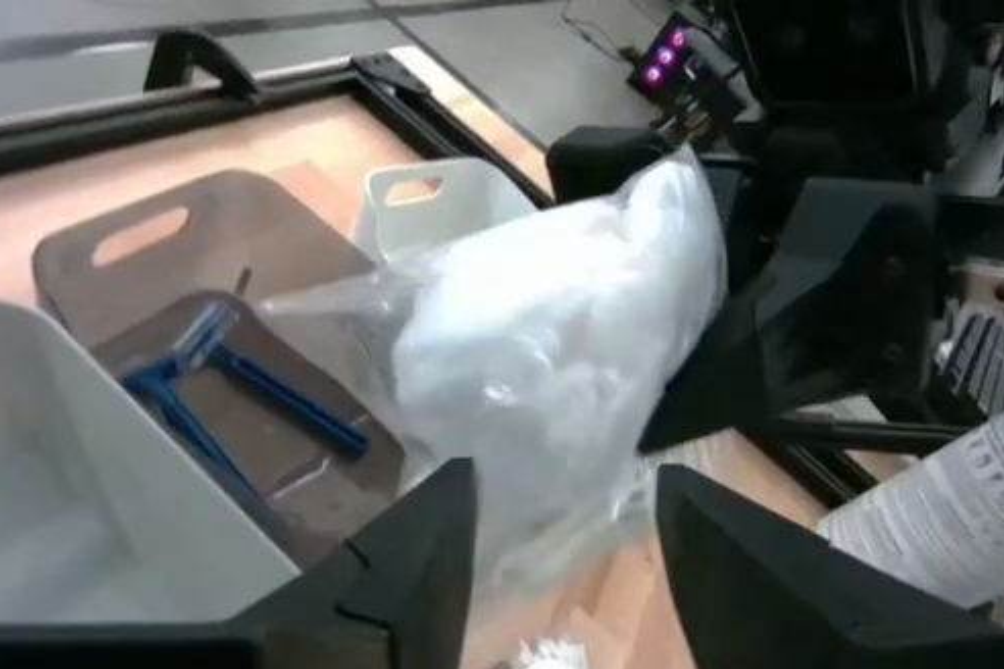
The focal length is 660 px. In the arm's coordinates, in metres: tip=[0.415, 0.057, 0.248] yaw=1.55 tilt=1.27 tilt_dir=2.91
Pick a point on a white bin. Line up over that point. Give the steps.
White bin: pixel (476, 200)
Spot straight below the gripper: below the picture
Offset right in the picture ≈ 0.049 m
Offset up in the picture ≈ 0.392 m
Picture right, in the arm's axes = (cos(yaw), sin(yaw)) = (cos(1.55), sin(1.55)) = (0.021, 1.000)
Picture up, in the arm's axes = (-sin(yaw), cos(yaw)) = (-1.000, 0.021)
Move = offset right × picture right + offset up × picture up = 0.049 × (0.021, 1.000) + 0.392 × (-1.000, 0.021) = (-0.391, 0.057) m
New position = tip + move = (0.415, 0.057) + (-0.391, 0.057) = (0.024, 0.114) m
Length of the move = √((-0.391)² + 0.057²) = 0.395 m
Lined up before the move (within 0.02 m)? 0.395 ≥ 0.02, so no
